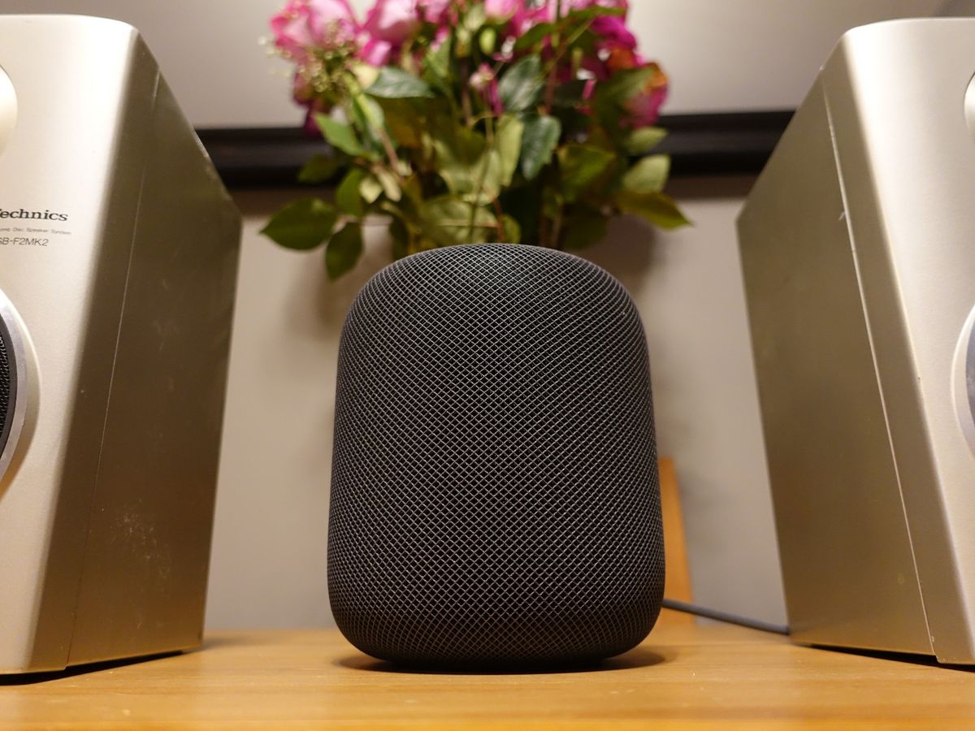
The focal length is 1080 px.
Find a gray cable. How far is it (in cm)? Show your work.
Pixel: (725, 617)
Edges: (663, 603), (788, 632)
Span in the image = √((788 - 663)² + (632 - 603)²) = 128 px
True span ≈ 6.6 cm
Depth = focal length × true span / span in the image = 1080 × 6.6 / 128 = 55.7 cm
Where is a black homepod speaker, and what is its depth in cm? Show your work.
Pixel: (494, 463)
Edges: (491, 244), (497, 668)
Span in the image = √((497 - 491)² + (668 - 244)²) = 424 px
True span ≈ 16.6 cm
Depth = focal length × true span / span in the image = 1080 × 16.6 / 424 = 42.3 cm
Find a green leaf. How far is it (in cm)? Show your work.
Pixel: (652, 208)
Edges: (615, 195), (689, 221)
Span in the image = √((689 - 615)² + (221 - 195)²) = 78 px
True span ≈ 4.6 cm
Depth = focal length × true span / span in the image = 1080 × 4.6 / 78 = 63.7 cm
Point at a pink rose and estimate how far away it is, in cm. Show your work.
Pixel: (647, 99)
Edges: (634, 127), (659, 67)
Span in the image = √((659 - 634)² + (127 - 67)²) = 65 px
True span ≈ 3.8 cm
Depth = focal length × true span / span in the image = 1080 × 3.8 / 65 = 63.1 cm
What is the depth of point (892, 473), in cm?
43.2
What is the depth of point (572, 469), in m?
0.42
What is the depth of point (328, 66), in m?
0.62
